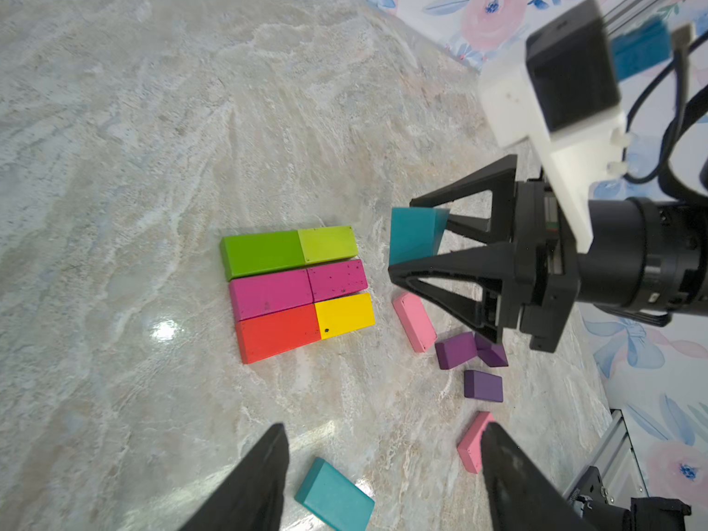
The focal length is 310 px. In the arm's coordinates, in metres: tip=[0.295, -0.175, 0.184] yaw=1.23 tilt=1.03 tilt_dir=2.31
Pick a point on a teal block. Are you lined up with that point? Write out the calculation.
Teal block: at (416, 223)
Spot straight below the gripper: (236, 411)
Error right in the picture ~ 0.059 m
Error up in the picture ~ 0.106 m
Picture right, in the arm's axes = (cos(yaw), sin(yaw)) = (cos(1.23), sin(1.23)) = (0.334, 0.942)
Picture up, in the arm's axes = (-sin(yaw), cos(yaw)) = (-0.942, 0.334)
Move = error right * picture right + error up * picture up = 0.059 * (0.334, 0.942) + 0.106 * (-0.942, 0.334) = (-0.080, 0.091) m
Target = tip + move = (0.295, -0.175) + (-0.080, 0.091) = (0.215, -0.084) m
Length of the move = sqrt((-0.080)**2 + 0.091**2) = 0.121 m
Lined up (within 0.02 m)? 0.121 >= 0.02, so no
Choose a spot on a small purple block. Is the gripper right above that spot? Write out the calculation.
Small purple block: at (481, 383)
Spot straight below the gripper: (236, 411)
Error right in the picture ~ 0.272 m
Error up in the picture ~ 0.021 m
Picture right, in the arm's axes = (cos(yaw), sin(yaw)) = (cos(1.23), sin(1.23)) = (0.334, 0.942)
Picture up, in the arm's axes = (-sin(yaw), cos(yaw)) = (-0.942, 0.334)
Move = error right * picture right + error up * picture up = 0.272 * (0.334, 0.942) + 0.021 * (-0.942, 0.334) = (0.071, 0.263) m
Target = tip + move = (0.295, -0.175) + (0.071, 0.263) = (0.366, 0.088) m
Length of the move = sqrt(0.071**2 + 0.263**2) = 0.272 m
Lined up (within 0.02 m)? 0.272 >= 0.02, so no
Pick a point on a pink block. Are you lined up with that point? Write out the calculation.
Pink block: at (407, 304)
Spot straight below the gripper: (236, 411)
Error right in the picture ~ 0.153 m
Error up in the picture ~ 0.093 m
Picture right, in the arm's axes = (cos(yaw), sin(yaw)) = (cos(1.23), sin(1.23)) = (0.334, 0.942)
Picture up, in the arm's axes = (-sin(yaw), cos(yaw)) = (-0.942, 0.334)
Move = error right * picture right + error up * picture up = 0.153 * (0.334, 0.942) + 0.093 * (-0.942, 0.334) = (-0.037, 0.175) m
Target = tip + move = (0.295, -0.175) + (-0.037, 0.175) = (0.258, 0.000) m
Length of the move = sqrt((-0.037)**2 + 0.175**2) = 0.179 m
Lined up (within 0.02 m)? 0.179 >= 0.02, so no
